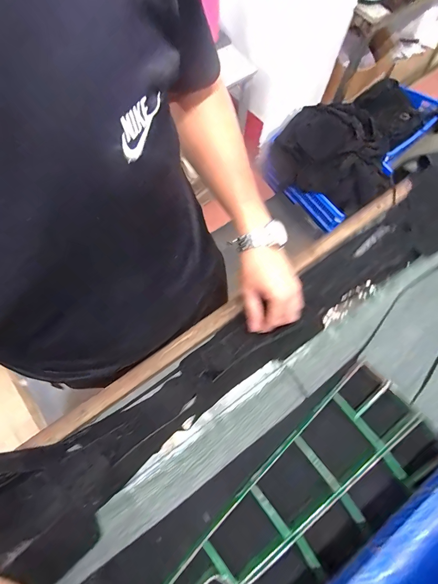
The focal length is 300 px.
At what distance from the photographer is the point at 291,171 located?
5.195 feet

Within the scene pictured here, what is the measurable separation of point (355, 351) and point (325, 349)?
4.6cm

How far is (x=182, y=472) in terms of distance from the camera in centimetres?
44.1

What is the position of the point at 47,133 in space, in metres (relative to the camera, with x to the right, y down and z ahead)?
(-0.093, -0.087, 0.165)

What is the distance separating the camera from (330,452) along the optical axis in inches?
18.87

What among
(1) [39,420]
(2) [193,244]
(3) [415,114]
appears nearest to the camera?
(2) [193,244]

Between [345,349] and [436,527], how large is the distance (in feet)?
0.77

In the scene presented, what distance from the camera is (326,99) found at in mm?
1787

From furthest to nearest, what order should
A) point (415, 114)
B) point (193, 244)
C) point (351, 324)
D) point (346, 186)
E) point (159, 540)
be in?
point (415, 114) > point (346, 186) > point (351, 324) > point (159, 540) > point (193, 244)

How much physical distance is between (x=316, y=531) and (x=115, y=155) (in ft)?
1.88

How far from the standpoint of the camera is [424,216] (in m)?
0.60

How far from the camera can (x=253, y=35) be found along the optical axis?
131.2cm

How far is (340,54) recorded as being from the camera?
1.61 metres

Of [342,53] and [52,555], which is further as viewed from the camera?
[342,53]

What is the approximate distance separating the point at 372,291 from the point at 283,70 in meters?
1.43

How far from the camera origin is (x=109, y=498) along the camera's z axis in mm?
430

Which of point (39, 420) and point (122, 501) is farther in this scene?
point (39, 420)

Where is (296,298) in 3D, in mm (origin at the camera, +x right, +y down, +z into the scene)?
(112, 9, 437)

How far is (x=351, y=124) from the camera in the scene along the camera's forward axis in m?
1.43

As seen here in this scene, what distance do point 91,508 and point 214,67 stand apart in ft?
1.94

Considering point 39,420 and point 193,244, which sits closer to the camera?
point 193,244

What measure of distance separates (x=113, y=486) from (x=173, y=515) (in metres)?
0.10

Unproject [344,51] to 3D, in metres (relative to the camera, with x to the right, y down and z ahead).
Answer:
(0.662, -1.271, 1.603)
